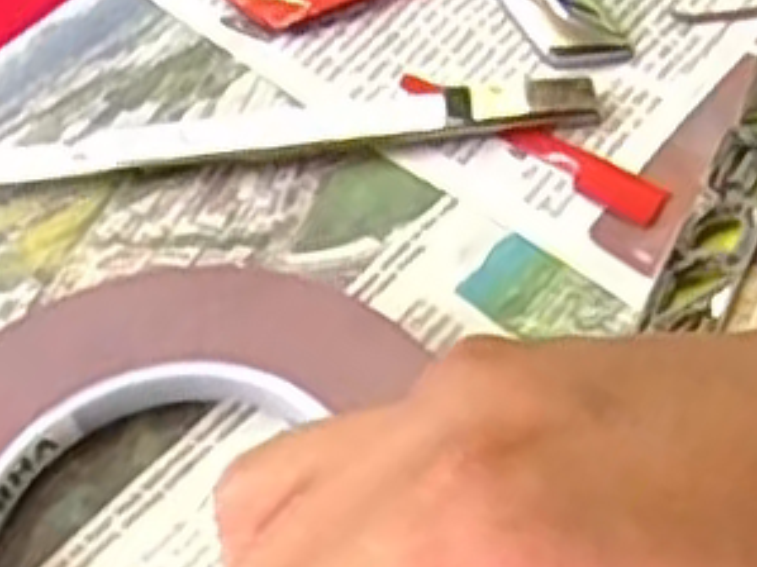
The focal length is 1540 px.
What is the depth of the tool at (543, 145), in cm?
36.9
